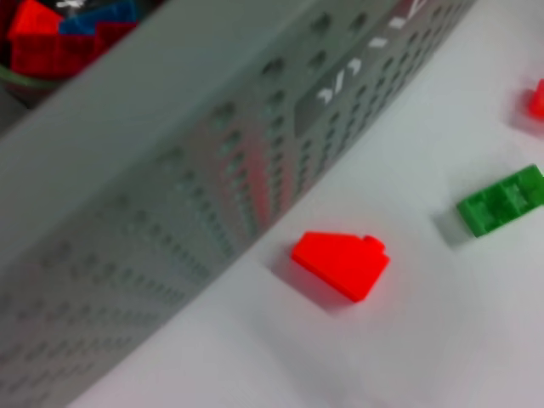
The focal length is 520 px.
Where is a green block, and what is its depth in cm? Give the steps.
Pixel: (505, 201)
Opposite edges: (495, 183), (514, 219)
Span in the image = √((514 - 495)² + (219 - 183)²) = 41 px
Physical span ≈ 1.5 cm
Distance = focal length × physical span / span in the image = 520 × 1.5 / 41 = 19.0 cm
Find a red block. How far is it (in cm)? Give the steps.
Pixel: (350, 263)
Opposite edges: (309, 232), (378, 279)
Span in the image = √((378 - 309)² + (279 - 232)²) = 83 px
Physical span ≈ 3.0 cm
Distance = focal length × physical span / span in the image = 520 × 3.0 / 83 = 18.8 cm
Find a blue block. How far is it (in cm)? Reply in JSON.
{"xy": [82, 23], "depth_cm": 21.3}
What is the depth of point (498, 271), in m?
0.203
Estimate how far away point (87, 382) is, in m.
0.167
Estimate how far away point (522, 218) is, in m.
0.207
